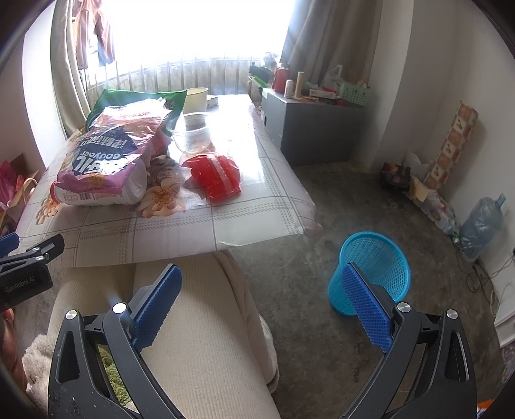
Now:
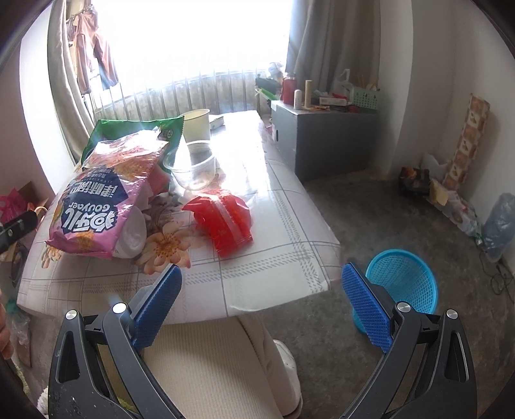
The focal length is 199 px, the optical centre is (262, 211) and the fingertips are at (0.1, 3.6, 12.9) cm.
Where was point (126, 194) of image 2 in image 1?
[135, 146]
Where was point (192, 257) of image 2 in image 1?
[188, 203]
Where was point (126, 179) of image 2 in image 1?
[135, 135]
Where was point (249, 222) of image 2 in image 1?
[238, 178]
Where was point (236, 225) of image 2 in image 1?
[227, 178]
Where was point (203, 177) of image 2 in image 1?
[198, 144]
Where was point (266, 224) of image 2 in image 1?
[253, 182]
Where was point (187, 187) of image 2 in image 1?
[184, 151]
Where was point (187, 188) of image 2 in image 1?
[184, 151]
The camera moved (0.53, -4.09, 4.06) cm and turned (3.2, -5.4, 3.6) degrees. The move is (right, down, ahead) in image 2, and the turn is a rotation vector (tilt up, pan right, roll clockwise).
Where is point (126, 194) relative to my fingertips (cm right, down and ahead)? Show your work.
Same point in image 1: (135, 146)
Lens distortion: too large to triangulate
Estimated depth: about 17.1 cm
Right of the camera: about -14.2 cm
Down from the camera: about -1.8 cm
From the fingertips = (right, down, depth) - fingertips = (-14.2, -1.8, 17.1) - (0.1, 3.6, 12.9) = (-14.3, -5.4, 4.2) cm
Is that point where the fingertips would close? no
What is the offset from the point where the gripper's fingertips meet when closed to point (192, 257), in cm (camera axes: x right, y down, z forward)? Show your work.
Same point in image 1: (188, 203)
Lens distortion: small
With the camera's turn undone = (188, 203) rotated by (-3.2, 5.4, -3.6) degrees = (209, 218)
Parallax in y = 218 - 257 = -39 px
Pixels from centre = 218 - 211 = 7 px
Depth = (focal length * move down - pixels from centre * move ahead) / parallax = (199 * (-4.09) - 7 * 4.06) / (-39) = (-813.91 - 28.42) / (-39) = -842.33 / (-39) = 21.6 cm
Right of the camera: about -8.1 cm
Down from the camera: about 5.2 cm
From the fingertips = (right, down, depth) - fingertips = (-8.1, 5.2, 21.6) - (0.1, 3.6, 12.9) = (-8.2, 1.6, 8.7) cm
Is that point where the fingertips would close? no
